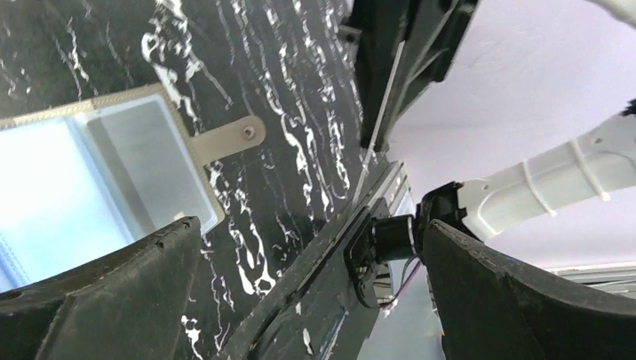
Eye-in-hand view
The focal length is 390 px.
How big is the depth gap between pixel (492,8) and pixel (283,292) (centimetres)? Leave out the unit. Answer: 30.8
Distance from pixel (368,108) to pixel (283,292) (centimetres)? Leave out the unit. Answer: 20.5
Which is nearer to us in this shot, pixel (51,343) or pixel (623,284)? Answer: pixel (51,343)
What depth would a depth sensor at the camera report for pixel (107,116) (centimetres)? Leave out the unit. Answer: 20.9
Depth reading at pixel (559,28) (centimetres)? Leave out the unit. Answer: 63.2
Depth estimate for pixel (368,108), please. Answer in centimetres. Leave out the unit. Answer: 20.5
